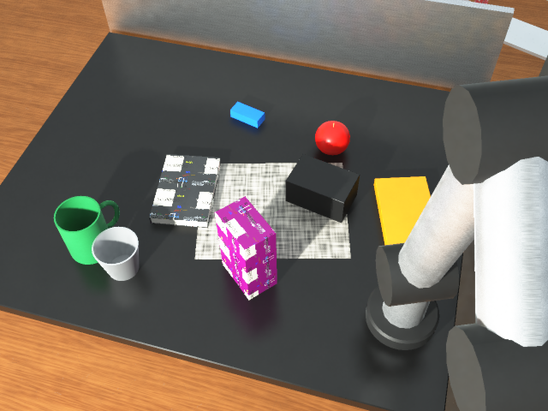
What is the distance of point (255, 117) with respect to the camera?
142.7cm

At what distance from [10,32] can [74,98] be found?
5.723 ft

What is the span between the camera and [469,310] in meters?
1.65

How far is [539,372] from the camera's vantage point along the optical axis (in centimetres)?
56.0

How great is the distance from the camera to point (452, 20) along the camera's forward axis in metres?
1.38

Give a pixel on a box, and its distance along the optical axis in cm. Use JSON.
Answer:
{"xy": [247, 247], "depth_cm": 102.8}

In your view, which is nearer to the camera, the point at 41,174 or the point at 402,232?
the point at 402,232

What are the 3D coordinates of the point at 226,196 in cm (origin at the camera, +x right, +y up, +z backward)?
(-10.2, 1.9, -131.3)

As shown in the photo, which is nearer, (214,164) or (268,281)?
(268,281)

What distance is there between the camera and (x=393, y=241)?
3.976ft

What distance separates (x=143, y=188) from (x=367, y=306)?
0.55 meters

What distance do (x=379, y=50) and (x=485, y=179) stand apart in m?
0.97

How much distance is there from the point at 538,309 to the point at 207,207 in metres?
0.80

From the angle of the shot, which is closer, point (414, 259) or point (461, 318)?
point (414, 259)

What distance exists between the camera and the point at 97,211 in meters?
1.20

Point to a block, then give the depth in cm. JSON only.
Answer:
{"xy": [247, 115], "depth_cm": 143.2}

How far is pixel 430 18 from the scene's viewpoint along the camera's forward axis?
1.39 meters

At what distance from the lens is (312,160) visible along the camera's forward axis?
1.28 meters

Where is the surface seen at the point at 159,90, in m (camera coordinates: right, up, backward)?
(-0.284, 0.286, -1.521)
